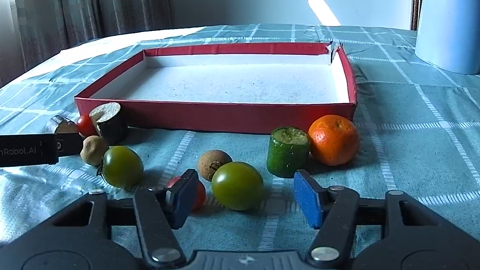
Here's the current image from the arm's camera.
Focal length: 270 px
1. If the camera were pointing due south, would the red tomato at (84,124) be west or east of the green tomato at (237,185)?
east
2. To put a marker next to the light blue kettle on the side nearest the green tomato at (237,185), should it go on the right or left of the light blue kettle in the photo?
left
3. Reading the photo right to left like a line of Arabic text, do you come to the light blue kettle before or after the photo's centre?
before
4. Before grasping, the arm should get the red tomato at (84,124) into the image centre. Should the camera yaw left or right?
left
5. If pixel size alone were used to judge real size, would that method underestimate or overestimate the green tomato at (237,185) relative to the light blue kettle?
overestimate
